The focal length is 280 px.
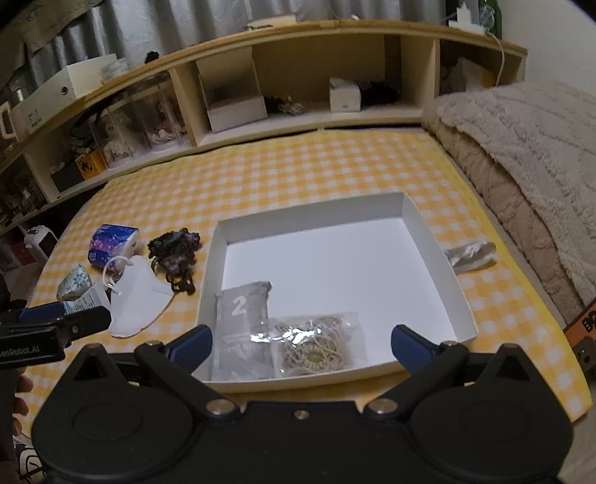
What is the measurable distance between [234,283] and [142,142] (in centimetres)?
70.8

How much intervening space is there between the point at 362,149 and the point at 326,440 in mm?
640

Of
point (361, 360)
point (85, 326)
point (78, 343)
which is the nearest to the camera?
point (85, 326)

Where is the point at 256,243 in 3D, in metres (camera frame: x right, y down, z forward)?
(-0.077, -0.023, 0.452)

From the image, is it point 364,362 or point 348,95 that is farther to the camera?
point 348,95

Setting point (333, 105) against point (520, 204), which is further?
point (333, 105)

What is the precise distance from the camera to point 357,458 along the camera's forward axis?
0.145 feet

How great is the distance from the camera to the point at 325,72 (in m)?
0.767

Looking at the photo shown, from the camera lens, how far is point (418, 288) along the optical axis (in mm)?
354

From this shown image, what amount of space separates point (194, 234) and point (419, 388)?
453mm

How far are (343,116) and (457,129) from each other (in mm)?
333

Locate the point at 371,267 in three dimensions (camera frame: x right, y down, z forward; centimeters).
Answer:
(9.8, 1.4, 38.8)

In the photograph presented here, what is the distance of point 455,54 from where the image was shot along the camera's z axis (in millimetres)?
672

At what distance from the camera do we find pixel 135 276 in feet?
1.358

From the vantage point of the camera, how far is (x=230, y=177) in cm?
59.5

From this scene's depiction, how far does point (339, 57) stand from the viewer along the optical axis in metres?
0.729

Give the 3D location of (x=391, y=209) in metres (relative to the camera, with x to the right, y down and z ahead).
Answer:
(0.147, -0.080, 0.441)

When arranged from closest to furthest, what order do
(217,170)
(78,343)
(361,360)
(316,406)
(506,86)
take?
(316,406)
(361,360)
(78,343)
(506,86)
(217,170)

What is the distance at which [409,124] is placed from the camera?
695mm

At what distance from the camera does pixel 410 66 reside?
677 millimetres

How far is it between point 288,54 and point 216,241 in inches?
27.24

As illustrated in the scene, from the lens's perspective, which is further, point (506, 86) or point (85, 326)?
point (506, 86)

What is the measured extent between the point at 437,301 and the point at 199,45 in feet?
2.386
